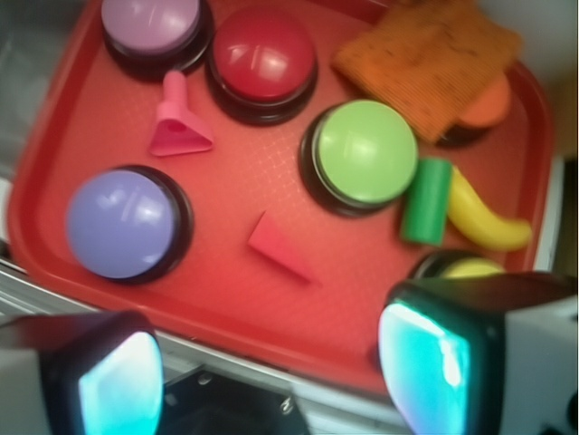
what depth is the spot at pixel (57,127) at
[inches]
The spot at pixel (57,127) sits about 8.3 in away.
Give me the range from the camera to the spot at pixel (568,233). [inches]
That's 10.1 in.
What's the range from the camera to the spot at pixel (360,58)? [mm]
Depth: 217 mm.
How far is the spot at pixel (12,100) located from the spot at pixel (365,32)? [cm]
They're about 29.7 cm apart.
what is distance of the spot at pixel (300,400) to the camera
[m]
0.211 m.
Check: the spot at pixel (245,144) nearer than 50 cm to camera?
Yes
